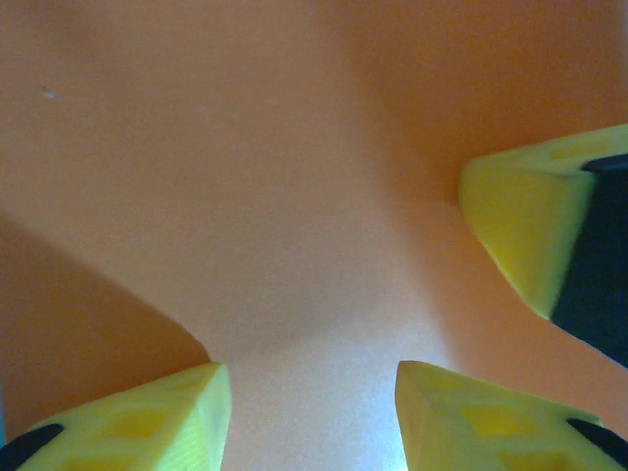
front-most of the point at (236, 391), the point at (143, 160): point at (143, 160)
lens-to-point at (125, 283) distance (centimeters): 7
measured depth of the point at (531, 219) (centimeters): 8
